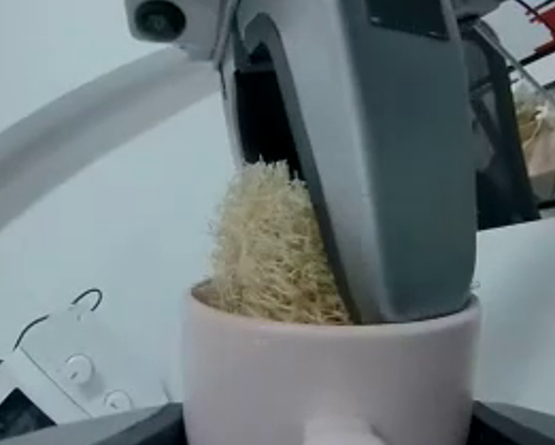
From the viewpoint of this photo, the spot at (x=211, y=73) is 1133 mm away.
From the viewpoint of this photo, the spot at (x=103, y=403) is 392 mm away.
From the viewpoint of this photo, the spot at (x=273, y=341) is 74 mm away.
